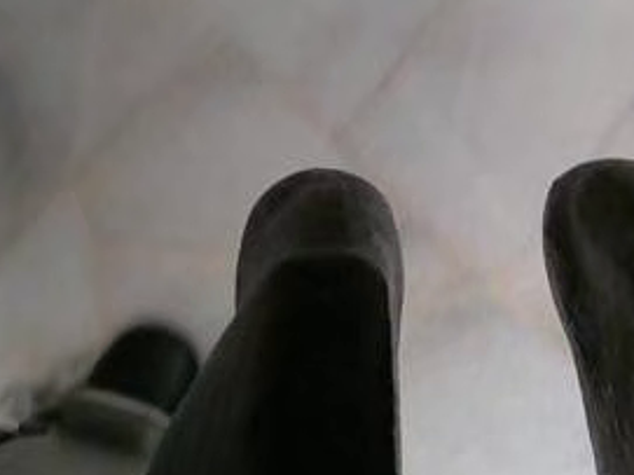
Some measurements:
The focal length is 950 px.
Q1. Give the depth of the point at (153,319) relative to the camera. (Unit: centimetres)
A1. 63.3

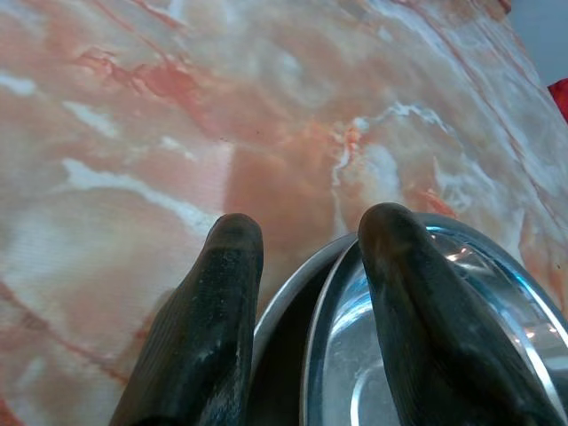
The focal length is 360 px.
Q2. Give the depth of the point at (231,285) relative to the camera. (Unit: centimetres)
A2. 6.8

